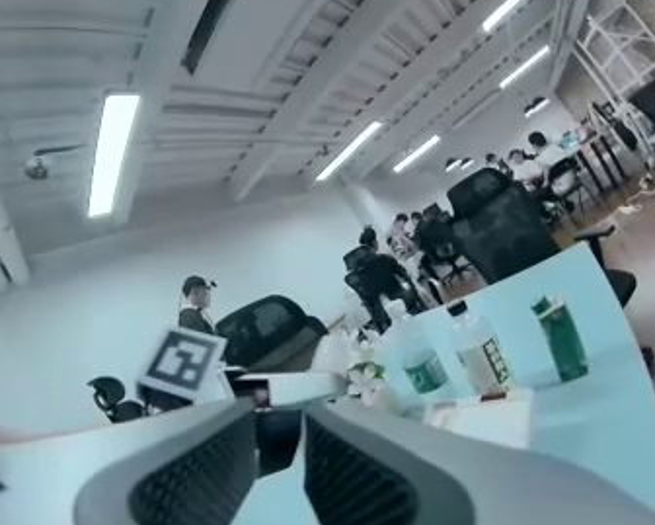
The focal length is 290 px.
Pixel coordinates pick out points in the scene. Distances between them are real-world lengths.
What's the length of the vector from the spot at pixel [418, 133] to the spot at pixel [420, 198]? Round it.
Answer: Measured in 3D, the distance from the spot at pixel [418, 133] to the spot at pixel [420, 198] is 1.2 m.
I need to know: is the spot at pixel [178, 61] over 0.92 m from the camera? Return a boolean.
Answer: True
For this image, determine the depth of the spot at pixel [445, 4]. Round it.
Answer: The z-distance from the camera to the spot at pixel [445, 4] is 2.7 m.
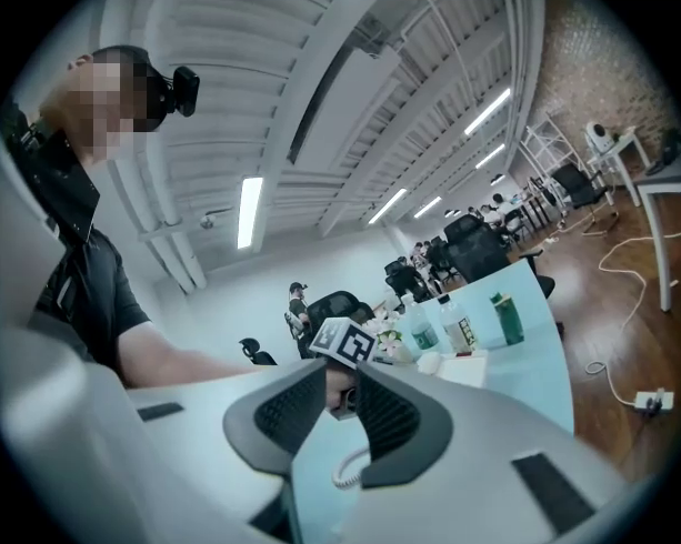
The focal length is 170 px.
What's the length of the vector from the spot at pixel [408, 124] to the spot at pixel [293, 205]? Round it.
Answer: Measured in 3D, the distance from the spot at pixel [408, 124] to the spot at pixel [293, 205] is 2.3 m.
I need to know: is the spot at pixel [293, 205] over 7.3 m from the camera? Return a boolean.
Answer: False
For this image, determine the depth of the spot at pixel [408, 124]. Round it.
Answer: The z-distance from the camera to the spot at pixel [408, 124] is 1.9 m.
